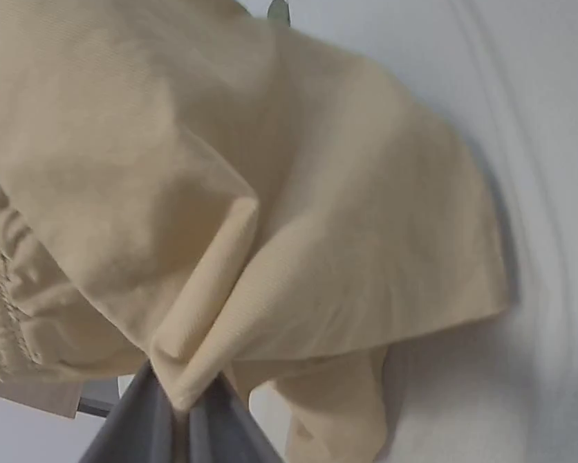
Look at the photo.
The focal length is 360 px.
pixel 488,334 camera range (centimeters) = 16.1
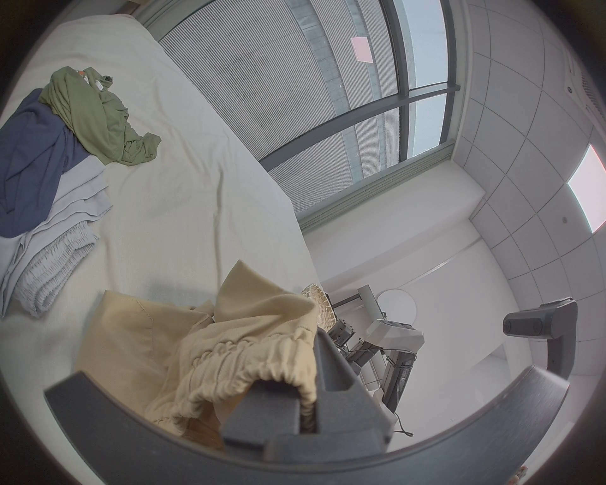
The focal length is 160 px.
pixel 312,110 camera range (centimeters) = 122.0
